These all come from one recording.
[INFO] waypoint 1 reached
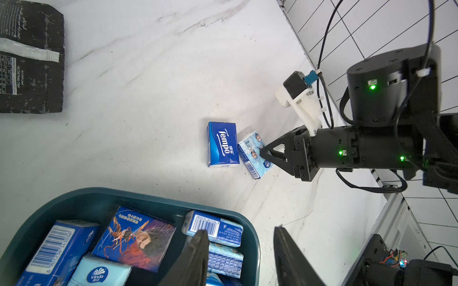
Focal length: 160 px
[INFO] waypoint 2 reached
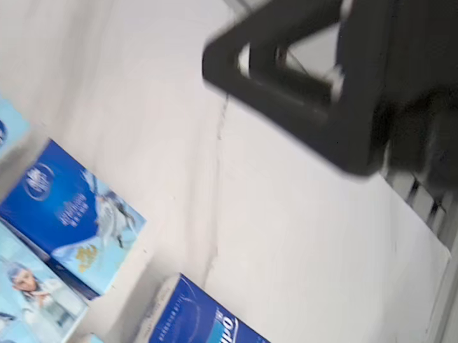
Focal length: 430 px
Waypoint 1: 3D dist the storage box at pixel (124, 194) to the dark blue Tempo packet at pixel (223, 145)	15.0 cm.
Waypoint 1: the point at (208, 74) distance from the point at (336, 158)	27.0 cm.
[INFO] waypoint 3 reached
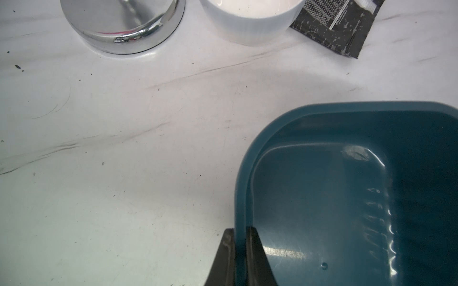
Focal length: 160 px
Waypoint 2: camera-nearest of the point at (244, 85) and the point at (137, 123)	The point at (244, 85).
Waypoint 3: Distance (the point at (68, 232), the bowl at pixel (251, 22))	25.8 cm.
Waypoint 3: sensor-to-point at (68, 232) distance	16.0 cm.
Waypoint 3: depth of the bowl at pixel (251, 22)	14.4 cm.
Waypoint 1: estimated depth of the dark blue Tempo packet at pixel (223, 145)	27.4 cm.
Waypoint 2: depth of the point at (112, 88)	28.4 cm.
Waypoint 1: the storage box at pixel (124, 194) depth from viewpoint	17.1 cm.
